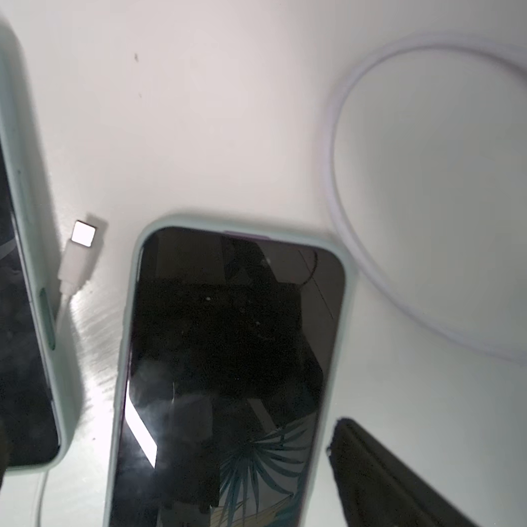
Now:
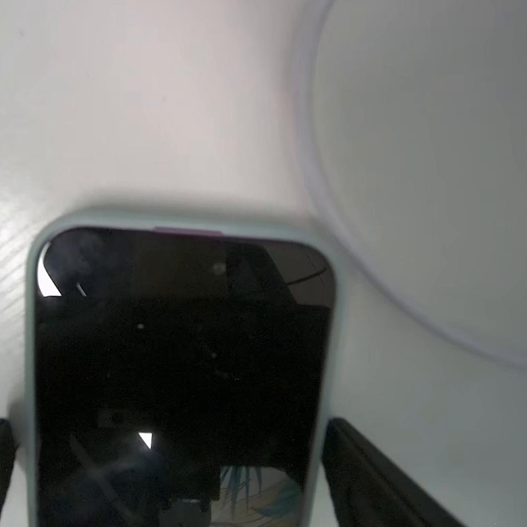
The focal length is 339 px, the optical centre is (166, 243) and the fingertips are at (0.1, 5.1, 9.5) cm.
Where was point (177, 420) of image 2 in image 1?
[228, 370]
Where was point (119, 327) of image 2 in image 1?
[193, 299]
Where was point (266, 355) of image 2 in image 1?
[292, 325]
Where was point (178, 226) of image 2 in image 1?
[240, 231]
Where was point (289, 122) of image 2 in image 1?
[317, 167]
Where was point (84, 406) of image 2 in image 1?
[163, 355]
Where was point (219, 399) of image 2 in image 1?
[258, 355]
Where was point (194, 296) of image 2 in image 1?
[240, 284]
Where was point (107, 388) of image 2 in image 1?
[180, 343]
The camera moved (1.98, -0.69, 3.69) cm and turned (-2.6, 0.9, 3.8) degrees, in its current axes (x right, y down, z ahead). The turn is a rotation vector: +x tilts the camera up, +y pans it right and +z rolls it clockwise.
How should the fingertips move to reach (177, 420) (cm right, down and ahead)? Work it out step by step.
Match in image 1: (228, 370)
Lens distortion: small
Without the rotation = (228, 370) rotated by (2.6, -0.9, -3.8) degrees = (229, 348)
Disparity in y = 348 - 420 = -72 px
Pixels from centre = 348 - 243 = 105 px
Depth = (focal length × move down - pixels from centre × move ahead) / disparity = (339 × (-0.69) - 105 × 3.69) / (-72) = (-233.91 - 387.45) / (-72) = -621.36 / (-72) = 8.6 cm
Right of the camera ≈ 0.3 cm
Down from the camera ≈ 4.2 cm
From the fingertips = (right, down, depth) - fingertips = (0.3, 4.2, 8.6) - (0.1, 5.1, 9.5) = (0.2, -0.9, -0.9) cm
Would the fingertips close on that exact spot? maybe
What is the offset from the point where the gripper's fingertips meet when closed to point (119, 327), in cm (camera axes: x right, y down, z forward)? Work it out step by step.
Match in image 1: (193, 299)
Lens distortion: small
Without the rotation = (193, 299) rotated by (2.6, -0.9, -3.8) degrees = (191, 282)
Disparity in x = 191 - 119 = 72 px
Pixels from centre = 191 - 166 = 25 px
Depth = (focal length × move right - pixels from centre × move ahead) / disparity = (339 × 1.98 - 25 × 3.69) / 72 = (671.22 - 92.25) / 72 = 578.97 / 72 = 8.0 cm
Right of the camera = (x - centre x) × depth / focal length = (119 - 166) × 8.0 / 339 = -1.1 cm
Down from the camera = (y - centre y) × depth / focal length = (327 - 243) × 8.0 / 339 = 2.0 cm
From the fingertips = (right, down, depth) - fingertips = (-1.1, 2.0, 8.0) - (0.1, 5.1, 9.5) = (-1.2, -3.1, -1.5) cm
Would the fingertips close on that exact spot? no
